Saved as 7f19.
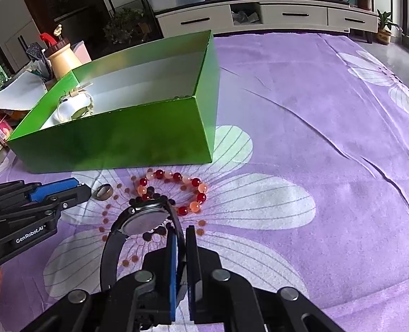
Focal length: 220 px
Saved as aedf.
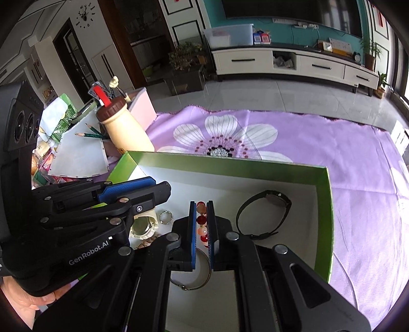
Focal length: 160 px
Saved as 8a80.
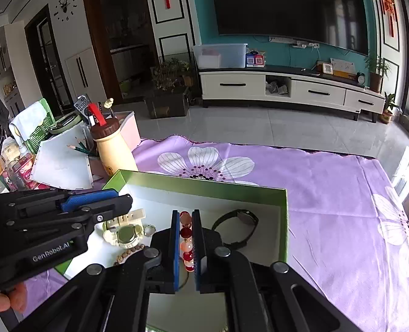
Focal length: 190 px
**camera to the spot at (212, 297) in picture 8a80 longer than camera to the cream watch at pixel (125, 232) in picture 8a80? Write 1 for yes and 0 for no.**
0

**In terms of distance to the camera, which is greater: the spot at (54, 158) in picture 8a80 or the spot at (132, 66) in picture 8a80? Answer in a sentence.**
Depth comparison of the spot at (54, 158) in picture 8a80 and the spot at (132, 66) in picture 8a80: the farther is the spot at (132, 66) in picture 8a80.

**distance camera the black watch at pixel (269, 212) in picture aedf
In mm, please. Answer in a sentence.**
The distance between the lens and the black watch at pixel (269, 212) in picture aedf is 189 millimetres.

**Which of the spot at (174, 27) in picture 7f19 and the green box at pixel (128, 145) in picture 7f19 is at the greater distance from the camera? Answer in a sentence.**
Ranking the spot at (174, 27) in picture 7f19 and the green box at pixel (128, 145) in picture 7f19 by depth, the farther comes out as the spot at (174, 27) in picture 7f19.

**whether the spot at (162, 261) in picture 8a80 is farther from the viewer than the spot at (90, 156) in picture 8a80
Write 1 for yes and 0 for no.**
0

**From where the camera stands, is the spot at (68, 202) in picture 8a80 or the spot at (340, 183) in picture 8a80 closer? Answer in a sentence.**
Depth-wise, of the spot at (68, 202) in picture 8a80 and the spot at (340, 183) in picture 8a80, the nearer is the spot at (68, 202) in picture 8a80.

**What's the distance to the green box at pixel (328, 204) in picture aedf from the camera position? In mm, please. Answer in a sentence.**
The distance between the lens and the green box at pixel (328, 204) in picture aedf is 110 millimetres.

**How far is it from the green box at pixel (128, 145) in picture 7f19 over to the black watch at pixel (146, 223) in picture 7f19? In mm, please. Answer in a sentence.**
As the crow flies, the green box at pixel (128, 145) in picture 7f19 to the black watch at pixel (146, 223) in picture 7f19 is 101 millimetres.

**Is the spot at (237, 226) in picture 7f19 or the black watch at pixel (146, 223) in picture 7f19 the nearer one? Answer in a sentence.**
Between the spot at (237, 226) in picture 7f19 and the black watch at pixel (146, 223) in picture 7f19, the lens is nearest to the black watch at pixel (146, 223) in picture 7f19.

